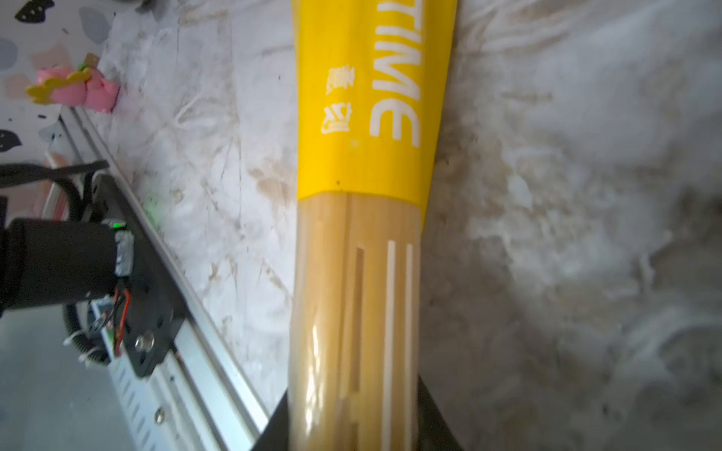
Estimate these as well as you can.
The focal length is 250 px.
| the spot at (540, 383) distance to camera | 3.6 in |
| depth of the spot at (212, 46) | 8.2 in |
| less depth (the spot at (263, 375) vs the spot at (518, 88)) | the spot at (518, 88) |
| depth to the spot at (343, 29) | 3.3 in |
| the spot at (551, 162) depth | 3.8 in |
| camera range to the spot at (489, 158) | 4.2 in |
